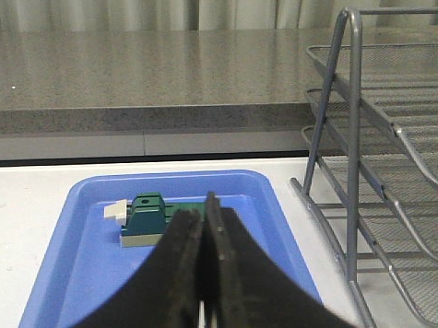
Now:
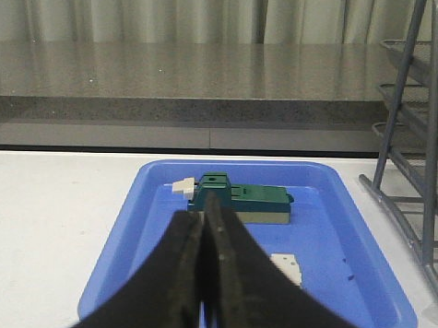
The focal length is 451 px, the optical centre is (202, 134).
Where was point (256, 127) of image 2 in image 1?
[191, 132]
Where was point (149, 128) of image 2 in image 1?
[80, 138]
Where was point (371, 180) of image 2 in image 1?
[301, 184]
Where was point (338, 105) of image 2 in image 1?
[270, 108]
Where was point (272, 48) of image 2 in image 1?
[206, 36]
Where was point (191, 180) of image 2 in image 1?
[123, 202]
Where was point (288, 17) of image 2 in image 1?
[221, 3]
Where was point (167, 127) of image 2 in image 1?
[99, 137]
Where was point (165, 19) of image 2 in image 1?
[94, 6]
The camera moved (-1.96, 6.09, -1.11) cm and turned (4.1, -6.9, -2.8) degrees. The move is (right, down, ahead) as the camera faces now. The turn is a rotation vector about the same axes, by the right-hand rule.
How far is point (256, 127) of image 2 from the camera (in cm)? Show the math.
Match in image 1: (191, 132)
Lens distortion: small
With the camera's turn undone = (191, 132) rotated by (-4.1, 6.9, 2.8) degrees = (245, 165)
Parallax in y = 165 - 127 = 38 px
Pixels from centre = 165 - 134 = 31 px
Depth = (focal length * move down - pixels from centre * move ahead) / parallax = (451 * 6.09 - 31 * (-1.11)) / 38 = (2746.59 - (-34.41)) / 38 = 2781 / 38 = 73.2 cm
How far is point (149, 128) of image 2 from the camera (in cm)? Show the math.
Match in image 1: (80, 138)
Lens distortion: small
With the camera's turn undone = (80, 138) rotated by (-4.1, 6.9, 2.8) degrees = (136, 165)
Parallax in y = 165 - 128 = 37 px
Pixels from centre = 165 - 134 = 31 px
Depth = (focal length * move down - pixels from centre * move ahead) / parallax = (451 * 6.09 - 31 * (-1.11)) / 37 = (2746.59 - (-34.41)) / 37 = 2781 / 37 = 75.2 cm
